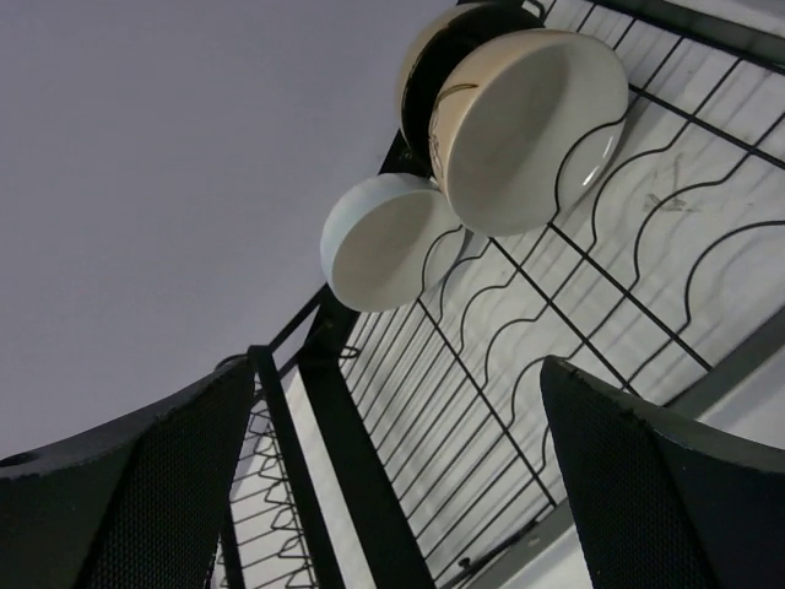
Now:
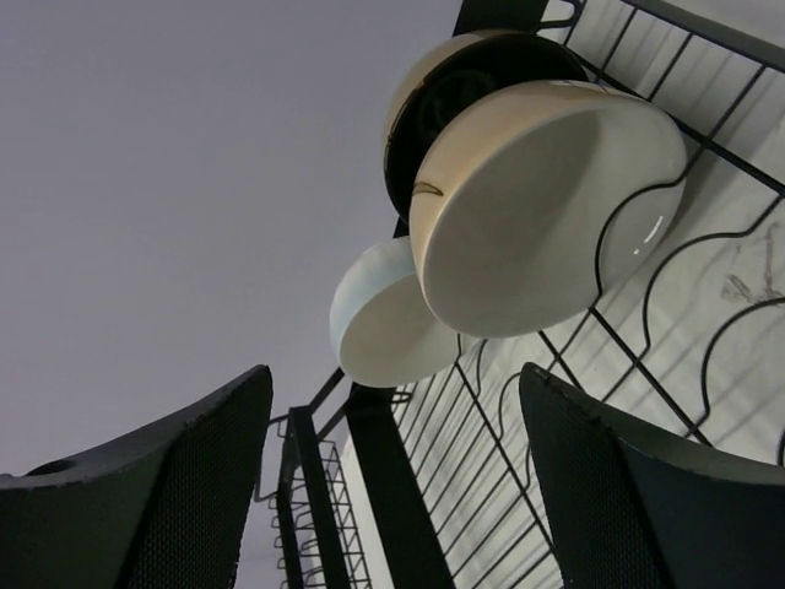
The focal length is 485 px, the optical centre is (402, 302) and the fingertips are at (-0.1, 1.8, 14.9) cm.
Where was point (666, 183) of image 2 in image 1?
[612, 122]
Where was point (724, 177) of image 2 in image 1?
[652, 119]
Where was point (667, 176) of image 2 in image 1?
[613, 116]
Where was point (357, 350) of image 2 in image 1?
[347, 267]
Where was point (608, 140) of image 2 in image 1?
[574, 86]
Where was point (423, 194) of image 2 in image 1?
[457, 91]
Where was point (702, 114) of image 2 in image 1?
[639, 75]
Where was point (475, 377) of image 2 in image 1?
[437, 305]
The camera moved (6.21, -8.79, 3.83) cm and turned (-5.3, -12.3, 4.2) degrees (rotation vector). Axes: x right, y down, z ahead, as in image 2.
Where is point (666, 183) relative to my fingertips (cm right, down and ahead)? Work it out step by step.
Same point in image 1: (612, 122)
Lens distortion: small
With the camera's turn undone = (612, 122) rotated by (5.3, 12.3, -4.2) degrees = (745, 19)
Parallax in y = 19 - 183 = -164 px
Pixels from centre = 19 - 302 = -283 px
Depth = (focal length × move down - pixels from centre × move ahead) / parallax = (485 × (-8.79) - (-283) × 3.83) / (-164) = (-4263.15 - (-1083.89)) / (-164) = -3179.26 / (-164) = 19.4 cm
Right of the camera = (x - centre x) × depth / focal length = (666 - 402) × 19.4 / 485 = 10.6 cm
Down from the camera = (y - centre y) × depth / focal length = (183 - 302) × 19.4 / 485 = -4.8 cm
From the fingertips = (right, down, depth) - fingertips = (10.6, -4.8, 19.4) - (-0.1, 1.8, 14.9) = (10.7, -6.6, 4.5) cm
Between the fingers? no
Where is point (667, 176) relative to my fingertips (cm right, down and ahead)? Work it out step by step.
Same point in image 1: (613, 116)
Lens distortion: small
With the camera's turn undone = (613, 116) rotated by (5.3, 12.3, -4.2) degrees = (746, 11)
Parallax in y = 11 - 176 = -165 px
Pixels from centre = 11 - 302 = -291 px
Depth = (focal length × move down - pixels from centre × move ahead) / parallax = (485 × (-8.79) - (-291) × 3.83) / (-165) = (-4263.15 - (-1114.53)) / (-165) = -3148.62 / (-165) = 19.1 cm
Right of the camera ≈ 10.6 cm
Down from the camera ≈ -5.0 cm
From the fingertips = (right, down, depth) - fingertips = (10.6, -5.0, 19.1) - (-0.1, 1.8, 14.9) = (10.7, -6.8, 4.2) cm
Between the fingers? no
